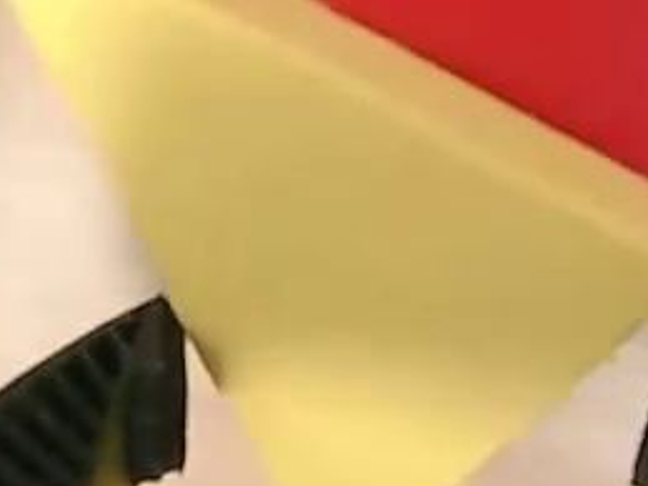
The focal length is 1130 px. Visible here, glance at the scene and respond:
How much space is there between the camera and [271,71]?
0.339ft

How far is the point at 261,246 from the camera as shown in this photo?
11.9 cm

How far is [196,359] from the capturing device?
0.144 m

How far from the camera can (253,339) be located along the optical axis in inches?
5.06

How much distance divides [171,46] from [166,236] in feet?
0.083

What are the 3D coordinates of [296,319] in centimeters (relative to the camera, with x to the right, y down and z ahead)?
(-0.3, 0.8, 12.4)

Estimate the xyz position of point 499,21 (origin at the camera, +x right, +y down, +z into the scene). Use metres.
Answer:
(0.017, -0.021, 0.110)

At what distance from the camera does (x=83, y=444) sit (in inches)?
4.21

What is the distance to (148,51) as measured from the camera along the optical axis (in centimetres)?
10.5

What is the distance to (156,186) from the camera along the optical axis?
4.61 inches

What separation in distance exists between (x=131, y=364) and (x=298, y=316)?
0.75 inches

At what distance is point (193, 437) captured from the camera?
0.152 metres

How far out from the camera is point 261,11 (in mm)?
102

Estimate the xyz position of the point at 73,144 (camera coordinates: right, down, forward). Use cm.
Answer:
(-2.8, -1.1, 12.4)

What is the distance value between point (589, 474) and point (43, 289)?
76 millimetres
